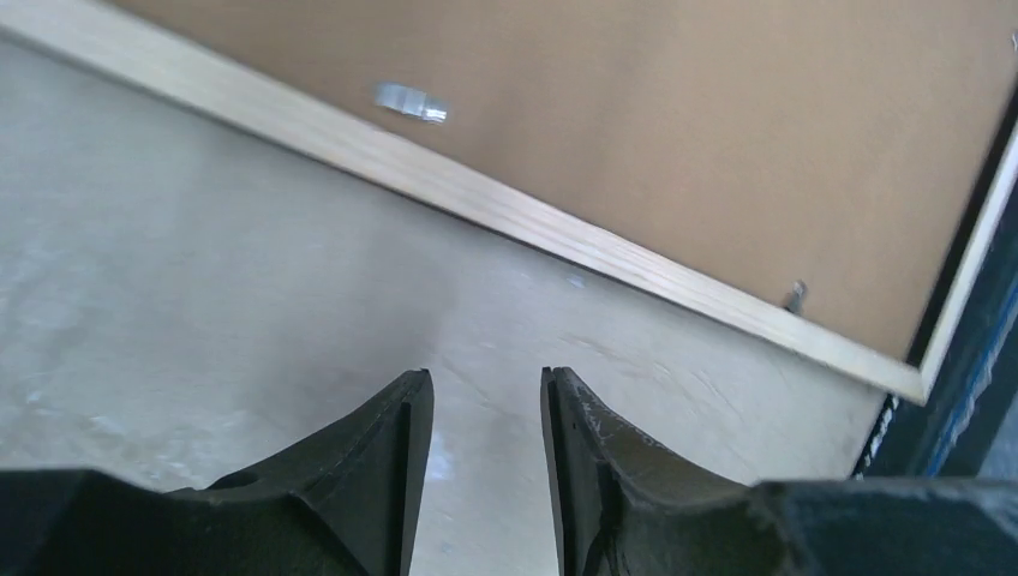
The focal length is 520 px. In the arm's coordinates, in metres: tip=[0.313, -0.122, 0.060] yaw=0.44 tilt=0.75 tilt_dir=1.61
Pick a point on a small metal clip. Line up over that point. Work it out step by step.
Small metal clip: pixel (397, 96)
Spot straight below the gripper: (454, 344)
Gap right in the picture ≈ -0.019 m
Gap up in the picture ≈ 0.084 m
Picture right, in the arm's axes = (cos(yaw), sin(yaw)) = (cos(0.44), sin(0.44)) = (0.905, 0.426)
Picture up, in the arm's axes = (-sin(yaw), cos(yaw)) = (-0.426, 0.905)
Move = gap right · picture right + gap up · picture up = -0.019 · (0.905, 0.426) + 0.084 · (-0.426, 0.905) = (-0.053, 0.068) m
Goal = tip + move = (0.313, -0.122) + (-0.053, 0.068) = (0.260, -0.054) m
Length of the move = √((-0.053)² + 0.068²) = 0.086 m
Lined up to begin with (within 0.02 m)? 0.086 ≥ 0.02, so no
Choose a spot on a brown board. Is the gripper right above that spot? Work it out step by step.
Brown board: pixel (758, 135)
Spot straight below the gripper: (454, 344)
Gap right in the picture ≈ 0.137 m
Gap up in the picture ≈ 0.082 m
Picture right, in the arm's axes = (cos(yaw), sin(yaw)) = (cos(0.44), sin(0.44)) = (0.905, 0.426)
Picture up, in the arm's axes = (-sin(yaw), cos(yaw)) = (-0.426, 0.905)
Move = gap right · picture right + gap up · picture up = 0.137 · (0.905, 0.426) + 0.082 · (-0.426, 0.905) = (0.089, 0.133) m
Goal = tip + move = (0.313, -0.122) + (0.089, 0.133) = (0.402, 0.011) m
Length of the move = √(0.089² + 0.133²) = 0.160 m
Lined up (within 0.02 m)? 0.160 ≥ 0.02, so no
